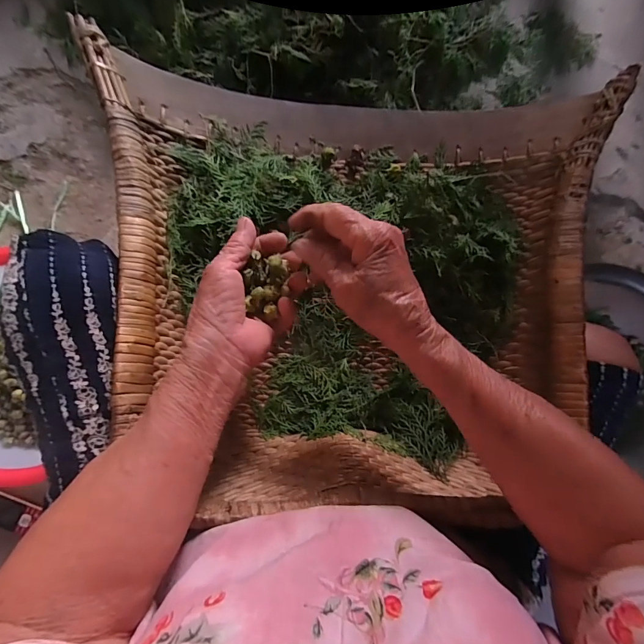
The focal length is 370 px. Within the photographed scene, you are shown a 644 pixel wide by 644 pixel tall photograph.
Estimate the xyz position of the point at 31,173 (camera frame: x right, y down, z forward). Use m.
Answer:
(-0.564, -0.286, 0.733)

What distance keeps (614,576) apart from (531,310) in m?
0.23

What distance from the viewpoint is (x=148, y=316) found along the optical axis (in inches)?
12.17

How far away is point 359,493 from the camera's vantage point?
0.986 feet

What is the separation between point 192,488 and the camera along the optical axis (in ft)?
0.81

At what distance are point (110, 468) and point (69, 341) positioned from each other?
0.11 meters

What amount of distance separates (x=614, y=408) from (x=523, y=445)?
0.530ft

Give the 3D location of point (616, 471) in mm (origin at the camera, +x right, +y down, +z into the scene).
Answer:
(186, 95, 225)

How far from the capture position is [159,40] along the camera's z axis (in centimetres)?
67.6

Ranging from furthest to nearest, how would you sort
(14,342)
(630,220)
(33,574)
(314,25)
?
1. (630,220)
2. (314,25)
3. (14,342)
4. (33,574)

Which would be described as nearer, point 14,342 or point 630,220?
point 14,342

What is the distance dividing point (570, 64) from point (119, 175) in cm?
103.2

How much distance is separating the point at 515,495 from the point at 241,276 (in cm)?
26.1

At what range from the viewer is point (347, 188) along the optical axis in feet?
1.36

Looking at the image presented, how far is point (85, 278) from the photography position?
28.5 cm

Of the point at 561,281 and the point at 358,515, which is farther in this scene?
the point at 561,281

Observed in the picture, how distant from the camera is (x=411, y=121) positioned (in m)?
0.43

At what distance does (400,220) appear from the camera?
39.4 cm

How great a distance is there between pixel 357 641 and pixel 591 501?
16.4 cm

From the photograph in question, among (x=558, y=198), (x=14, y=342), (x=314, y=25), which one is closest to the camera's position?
(x=14, y=342)

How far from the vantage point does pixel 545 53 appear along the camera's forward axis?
0.87 m

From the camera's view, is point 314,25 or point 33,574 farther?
point 314,25

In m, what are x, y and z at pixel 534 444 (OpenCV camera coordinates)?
(0.138, 0.080, 0.232)
